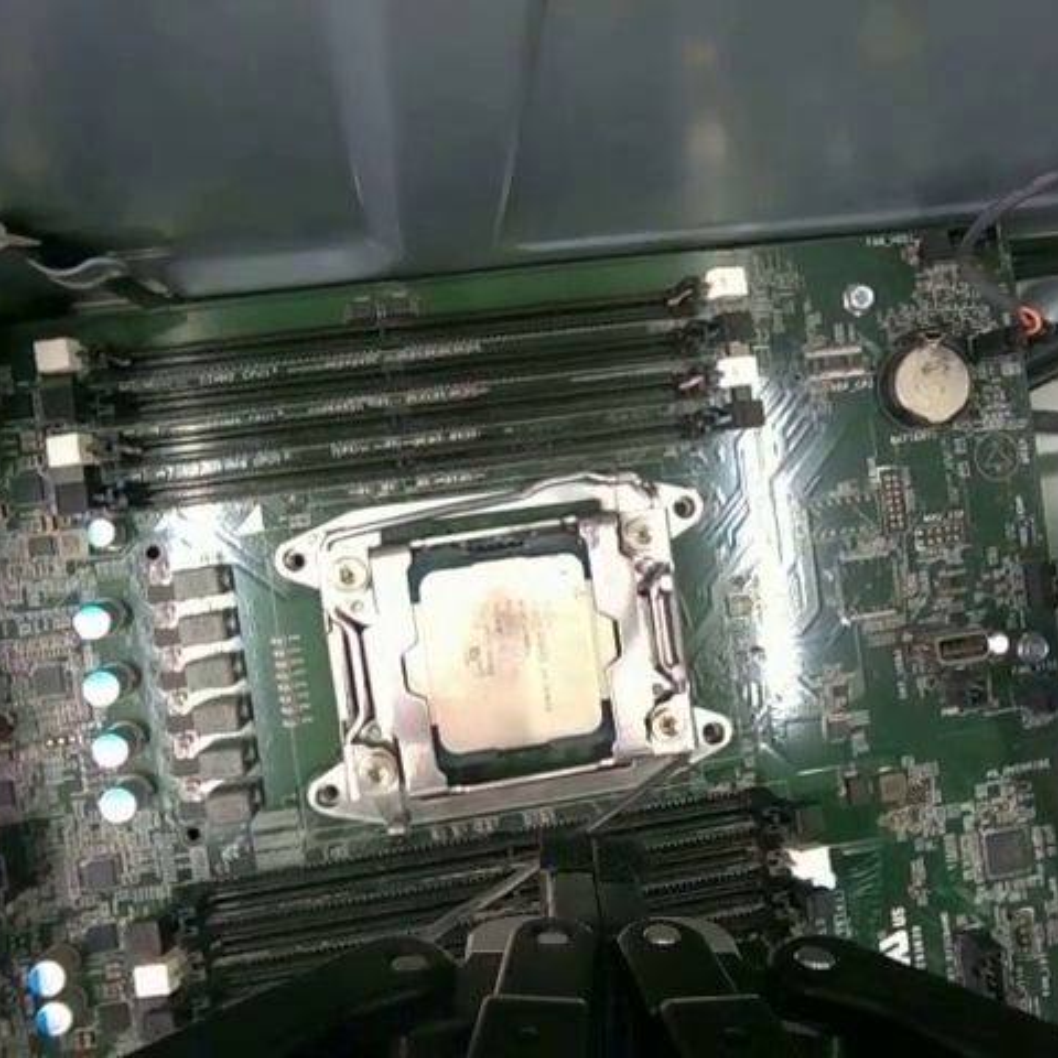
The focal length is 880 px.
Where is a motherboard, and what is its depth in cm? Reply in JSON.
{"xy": [258, 611], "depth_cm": 20.6}
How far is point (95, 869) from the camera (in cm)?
20.2
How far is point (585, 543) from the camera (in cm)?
20.8
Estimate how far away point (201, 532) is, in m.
0.205
